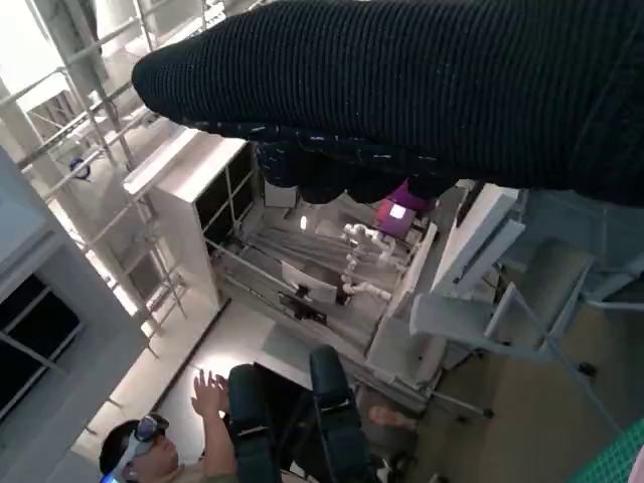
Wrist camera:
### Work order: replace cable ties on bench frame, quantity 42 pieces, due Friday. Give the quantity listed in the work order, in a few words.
42 pieces

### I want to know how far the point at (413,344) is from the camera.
~2.541 meters

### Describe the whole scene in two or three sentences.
A tilted view shows an indoor workspace with pale furniture, metal railings or frames, and a chair on the right. A large black ribbed form, like a gloved finger, covers much of the top, and more dark shapes rise from the bottom. A person wearing something on their head is at the lower left with a hand raised, and white jointed equipment and a purple item are visible farther back.

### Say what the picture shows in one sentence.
It shows a tilted view of a cluttered indoor workspace, with a black ribbed glove-like form in the foreground and a person at the lower left.

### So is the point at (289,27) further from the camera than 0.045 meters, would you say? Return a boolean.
true

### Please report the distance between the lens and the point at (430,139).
~0.068 meters

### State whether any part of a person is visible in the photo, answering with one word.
Yes

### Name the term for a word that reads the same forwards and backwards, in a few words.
A palindrome

